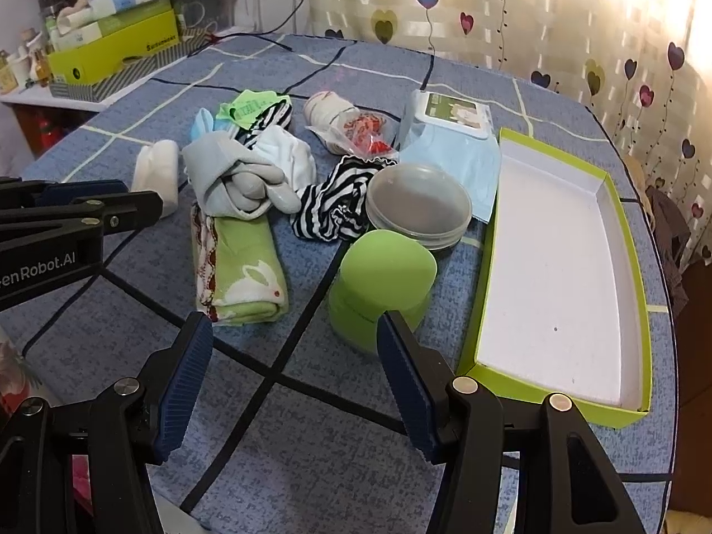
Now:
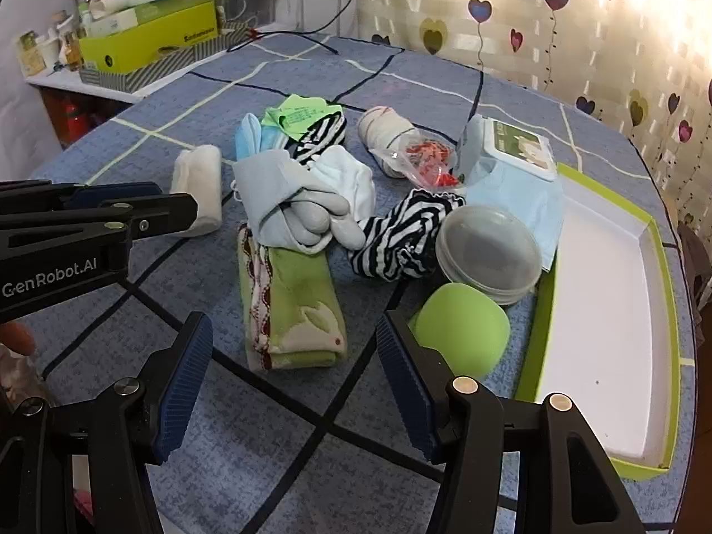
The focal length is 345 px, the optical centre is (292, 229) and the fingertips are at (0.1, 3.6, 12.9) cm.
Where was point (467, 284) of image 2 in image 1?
[395, 232]
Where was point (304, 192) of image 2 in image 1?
[241, 165]
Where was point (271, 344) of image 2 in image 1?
[215, 297]
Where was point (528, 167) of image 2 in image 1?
[459, 128]
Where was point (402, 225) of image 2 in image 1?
[336, 189]
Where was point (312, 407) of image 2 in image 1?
[260, 359]
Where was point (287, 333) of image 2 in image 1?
[230, 287]
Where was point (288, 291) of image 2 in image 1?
[233, 254]
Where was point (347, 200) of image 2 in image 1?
[282, 170]
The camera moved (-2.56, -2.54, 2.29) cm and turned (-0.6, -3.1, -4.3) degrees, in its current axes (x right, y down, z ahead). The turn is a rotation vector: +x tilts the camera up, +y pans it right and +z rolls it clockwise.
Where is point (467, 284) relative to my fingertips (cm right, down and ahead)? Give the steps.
In image 1: (395, 232)
Lens distortion: too large to triangulate
Depth by eye ≈ 16.3 cm
Right of the camera ≈ 9.2 cm
Down from the camera ≈ 2.9 cm
From the fingertips = (right, down, depth) - fingertips = (9.2, 2.9, 16.3) - (0.1, 3.6, 12.9) = (9.1, -0.7, 3.4) cm
Is that point where the fingertips would close? no
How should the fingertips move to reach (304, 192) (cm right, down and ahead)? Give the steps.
In image 1: (241, 165)
Lens distortion: small
With the camera's turn undone = (241, 165) rotated by (0.6, 3.1, 4.3) degrees = (265, 159)
Disparity in x = 265 - 304 = -39 px
Pixels from centre = 265 - 292 = -27 px
Depth = (focal length * move right - pixels from centre * move ahead) / disparity = (345 * (-2.56) - (-27) * 2.29) / (-39) = (-883.2 - (-61.83)) / (-39) = -821.37 / (-39) = 21.1 cm
Right of the camera = (x - centre x) * depth / focal length = (304 - 292) * 21.1 / 345 = 0.7 cm
Down from the camera = (y - centre y) * depth / focal length = (192 - 229) * 21.1 / 345 = -2.3 cm
From the fingertips = (right, down, depth) - fingertips = (0.7, -2.3, 21.1) - (0.1, 3.6, 12.9) = (0.6, -5.9, 8.2) cm
Is that point where the fingertips would close? no
